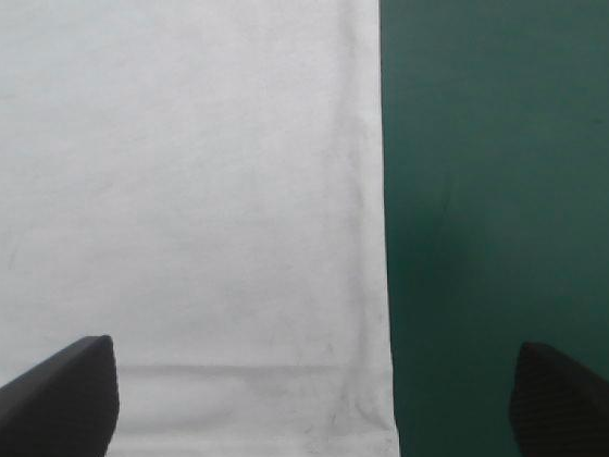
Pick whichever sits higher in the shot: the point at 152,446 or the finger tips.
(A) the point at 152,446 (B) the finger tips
B
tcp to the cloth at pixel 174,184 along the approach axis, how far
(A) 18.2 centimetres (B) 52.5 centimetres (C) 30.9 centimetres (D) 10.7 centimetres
D
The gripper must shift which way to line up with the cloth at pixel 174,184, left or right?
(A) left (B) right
A
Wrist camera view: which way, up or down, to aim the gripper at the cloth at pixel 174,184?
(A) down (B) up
B
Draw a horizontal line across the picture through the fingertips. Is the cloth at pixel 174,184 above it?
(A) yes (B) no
A
